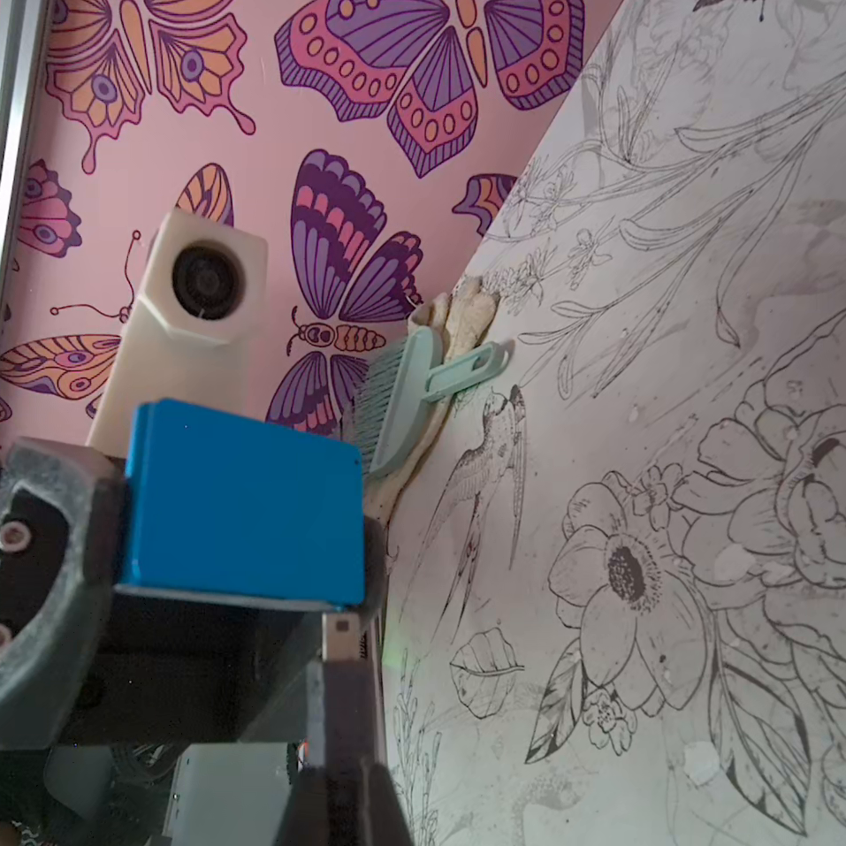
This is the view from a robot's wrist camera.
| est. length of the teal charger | 3.9 cm |
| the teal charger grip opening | 2.8 cm |
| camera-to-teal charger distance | 9.4 cm |
